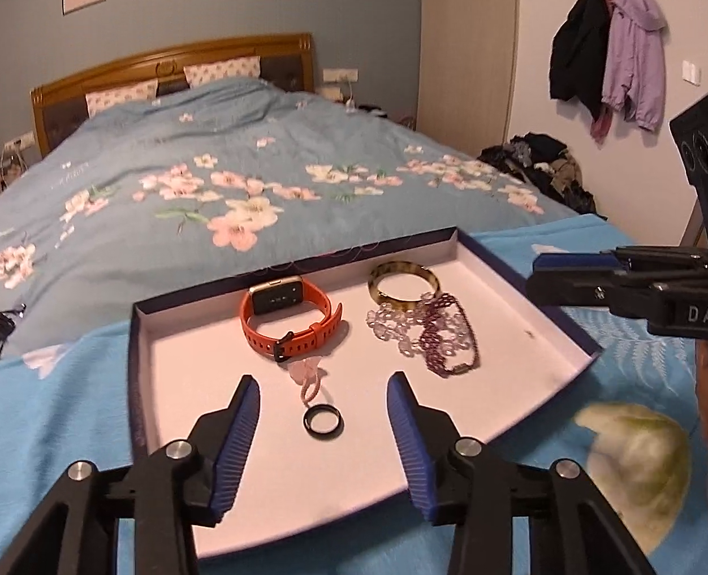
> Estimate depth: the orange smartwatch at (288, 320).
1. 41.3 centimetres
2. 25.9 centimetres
2
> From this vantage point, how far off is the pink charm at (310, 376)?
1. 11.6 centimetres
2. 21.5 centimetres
2
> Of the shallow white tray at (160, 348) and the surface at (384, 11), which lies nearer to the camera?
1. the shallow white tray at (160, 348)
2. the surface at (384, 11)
1
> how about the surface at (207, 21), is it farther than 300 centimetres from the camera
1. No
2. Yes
1
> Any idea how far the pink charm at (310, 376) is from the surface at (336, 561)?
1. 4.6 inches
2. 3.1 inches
1
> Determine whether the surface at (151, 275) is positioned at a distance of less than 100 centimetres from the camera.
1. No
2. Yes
2
